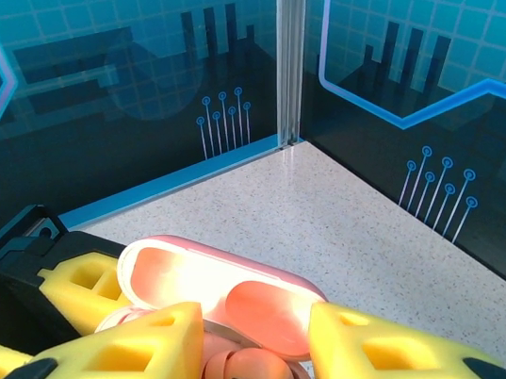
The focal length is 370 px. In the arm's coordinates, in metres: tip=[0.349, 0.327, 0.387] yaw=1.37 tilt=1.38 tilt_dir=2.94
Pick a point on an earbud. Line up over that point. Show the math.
Earbud: pixel (246, 376)
Spot straight below the gripper: (256, 325)
Offset right in the image ~ -0.003 m
Offset up in the image ~ -0.012 m
Image right, in the arm's axes = (cos(yaw), sin(yaw)) = (cos(1.37), sin(1.37)) = (0.199, 0.980)
Image up, in the arm's axes = (-sin(yaw), cos(yaw)) = (-0.980, 0.199)
Move = offset right * image right + offset up * image up = -0.003 * (0.199, 0.980) + (-0.012) * (-0.980, 0.199) = (0.011, -0.005) m
New position = tip + move = (0.349, 0.327) + (0.011, -0.005) = (0.360, 0.322) m
Length of the move = sqrt(0.011**2 + (-0.005)**2) = 0.012 m
Lined up before the move (within 0.02 m)? 0.012 < 0.02, so yes
